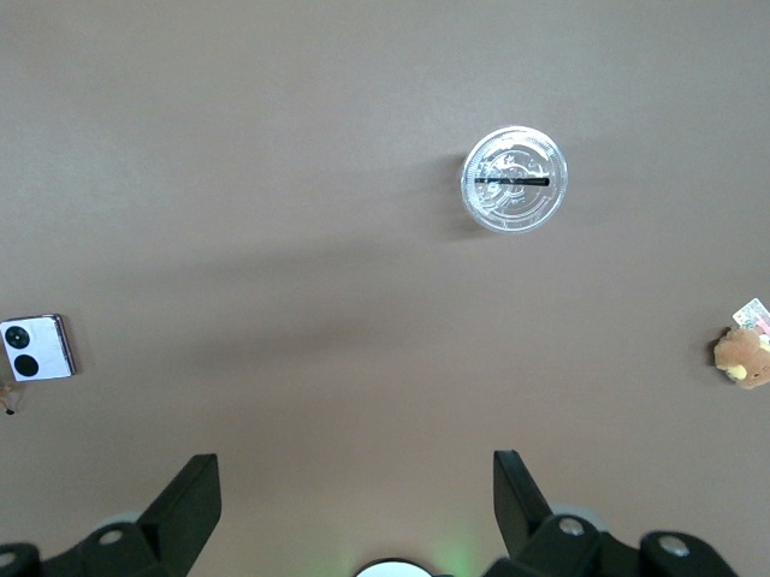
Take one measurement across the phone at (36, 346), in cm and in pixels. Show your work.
True size ~ 8.5 cm
Edge pixels: (28, 317), (46, 378)
Apparent size = sqrt((46 - 28)**2 + (378 - 317)**2) = 64 px
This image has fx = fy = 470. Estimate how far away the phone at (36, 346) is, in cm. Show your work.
Distance = focal length * true size / apparent size = 470 * 8.5 / 64 = 62.4 cm
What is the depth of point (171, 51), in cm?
53.6
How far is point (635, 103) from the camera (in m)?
0.539
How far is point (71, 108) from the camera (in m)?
0.554
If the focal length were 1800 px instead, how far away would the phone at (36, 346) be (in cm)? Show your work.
Distance = focal length * true size / apparent size = 1800 * 8.5 / 64 = 239.1 cm
